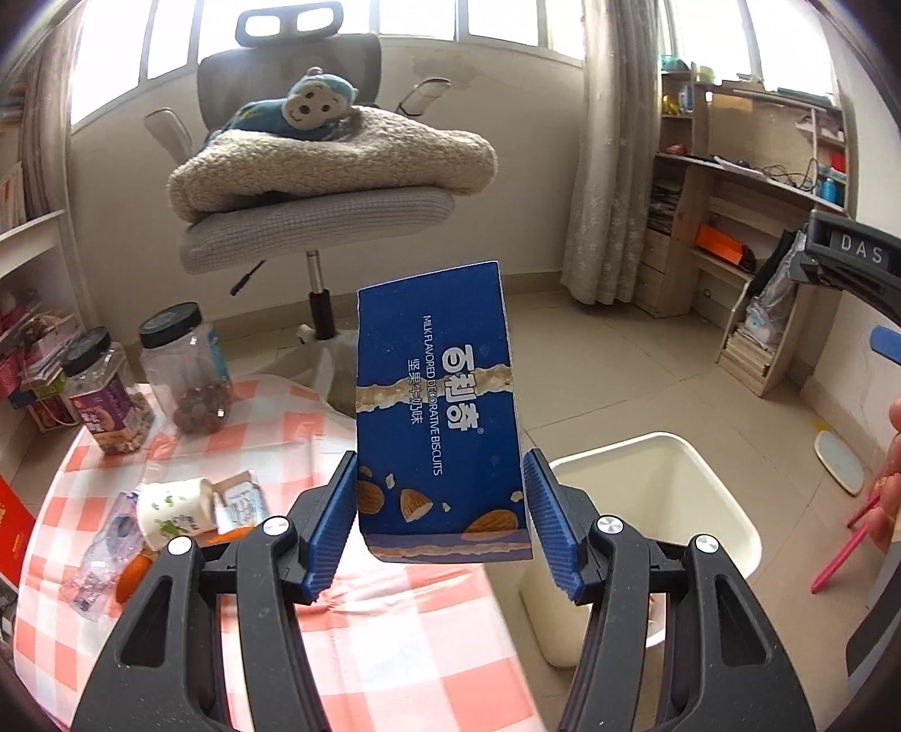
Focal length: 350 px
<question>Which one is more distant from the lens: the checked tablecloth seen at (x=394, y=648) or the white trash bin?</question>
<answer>white trash bin</answer>
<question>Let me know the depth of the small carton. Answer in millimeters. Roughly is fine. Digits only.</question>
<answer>275</answer>
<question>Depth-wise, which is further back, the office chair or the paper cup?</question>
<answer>office chair</answer>
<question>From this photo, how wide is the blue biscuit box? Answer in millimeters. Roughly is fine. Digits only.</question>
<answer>52</answer>
